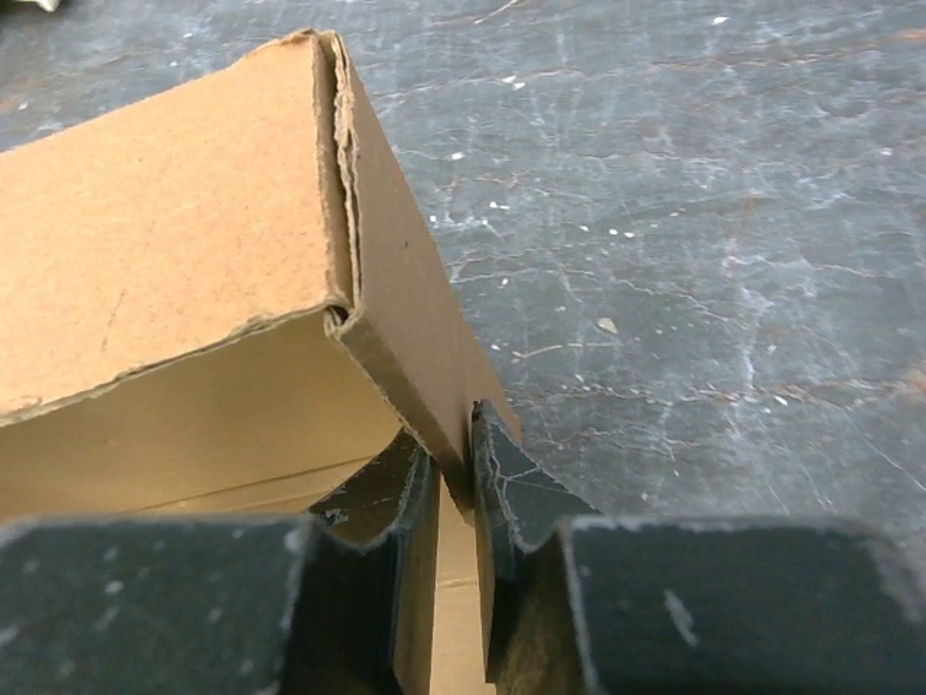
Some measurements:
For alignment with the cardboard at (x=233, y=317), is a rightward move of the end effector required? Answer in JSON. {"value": false}
